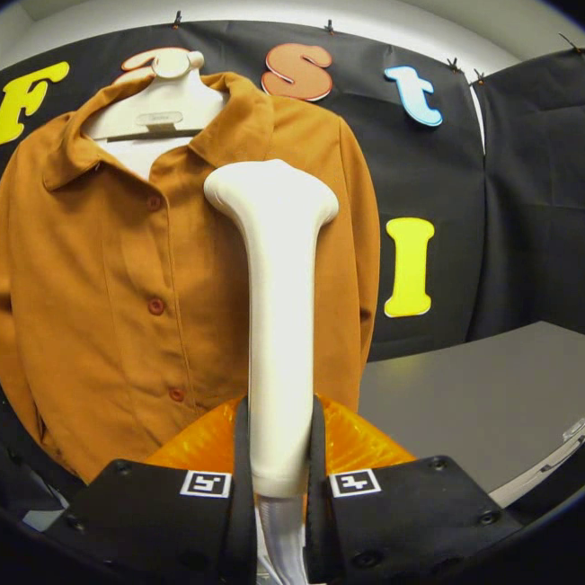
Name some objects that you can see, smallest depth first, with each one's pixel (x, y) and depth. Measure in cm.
white clothes hanger: [176, 103], 24.1 cm
orange letter: [296, 69], 62.4 cm
blue letter: [412, 88], 68.1 cm
yellow letter: [411, 236], 74.2 cm

